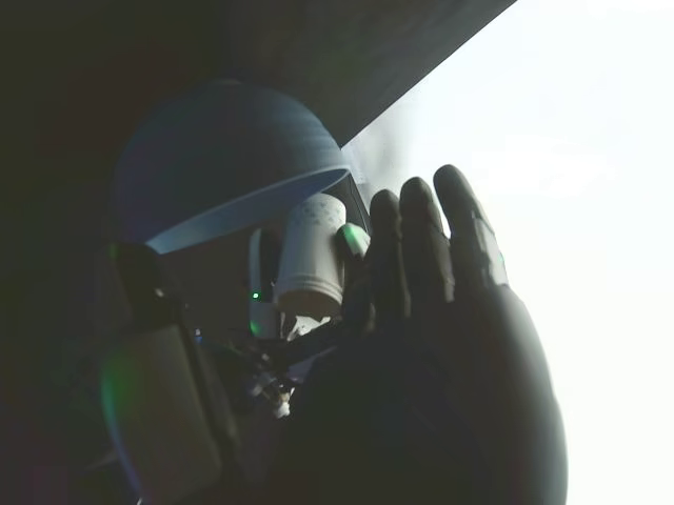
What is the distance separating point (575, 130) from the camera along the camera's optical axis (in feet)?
0.953

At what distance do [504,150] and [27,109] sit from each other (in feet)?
1.186

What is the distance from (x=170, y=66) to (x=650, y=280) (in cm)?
42.3

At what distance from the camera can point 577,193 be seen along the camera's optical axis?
31.9 cm

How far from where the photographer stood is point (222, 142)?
5.70 inches

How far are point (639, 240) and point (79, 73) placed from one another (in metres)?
0.423

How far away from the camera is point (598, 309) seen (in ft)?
1.192

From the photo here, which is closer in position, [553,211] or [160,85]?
[160,85]

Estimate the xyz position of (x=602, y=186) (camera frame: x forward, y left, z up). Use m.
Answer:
(0.302, -0.228, 0.065)

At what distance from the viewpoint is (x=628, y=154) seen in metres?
0.276

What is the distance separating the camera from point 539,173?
332 mm

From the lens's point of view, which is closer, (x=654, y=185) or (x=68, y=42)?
(x=68, y=42)

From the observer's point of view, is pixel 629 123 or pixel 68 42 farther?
pixel 629 123

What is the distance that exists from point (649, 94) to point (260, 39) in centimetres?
28.8

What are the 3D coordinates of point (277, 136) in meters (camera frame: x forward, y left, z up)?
(0.152, 0.037, 0.055)

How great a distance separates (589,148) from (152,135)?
0.338 metres

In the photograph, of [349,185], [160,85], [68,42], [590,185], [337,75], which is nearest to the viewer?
[68,42]

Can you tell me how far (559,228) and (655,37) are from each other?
179 millimetres

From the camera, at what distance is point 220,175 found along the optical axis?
0.465 ft

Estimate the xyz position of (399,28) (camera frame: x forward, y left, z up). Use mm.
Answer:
(192, -24, 135)

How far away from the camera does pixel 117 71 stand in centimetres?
13.4

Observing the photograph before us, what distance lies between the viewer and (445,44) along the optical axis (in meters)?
0.243

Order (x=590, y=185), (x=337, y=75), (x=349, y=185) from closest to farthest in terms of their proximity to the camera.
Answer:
(x=337, y=75)
(x=590, y=185)
(x=349, y=185)
